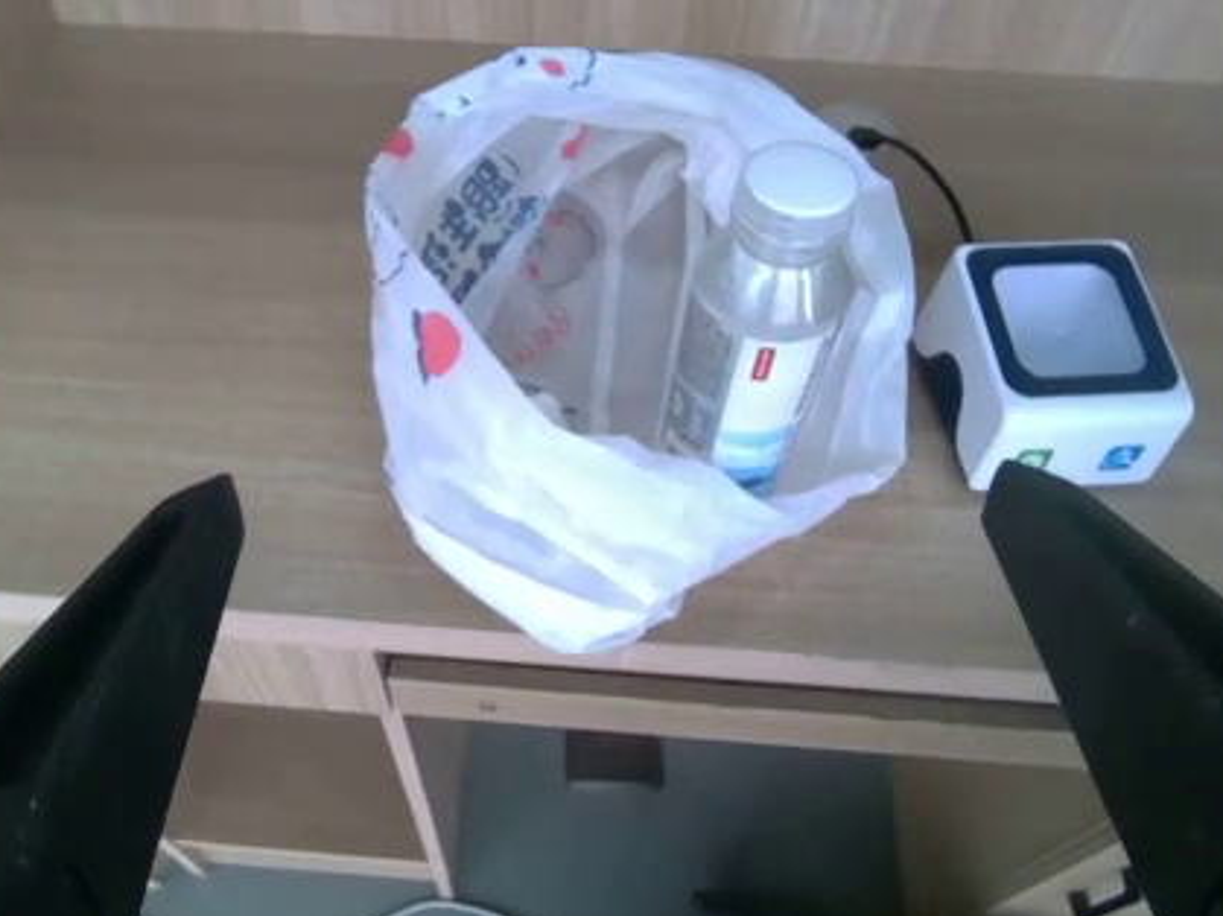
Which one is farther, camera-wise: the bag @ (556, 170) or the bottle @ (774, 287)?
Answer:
The bag.
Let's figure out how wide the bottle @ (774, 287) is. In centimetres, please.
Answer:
5.2 centimetres.
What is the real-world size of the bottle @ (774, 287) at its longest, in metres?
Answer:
0.121 metres.
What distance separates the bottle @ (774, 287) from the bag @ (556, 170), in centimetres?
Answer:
25.5 centimetres.
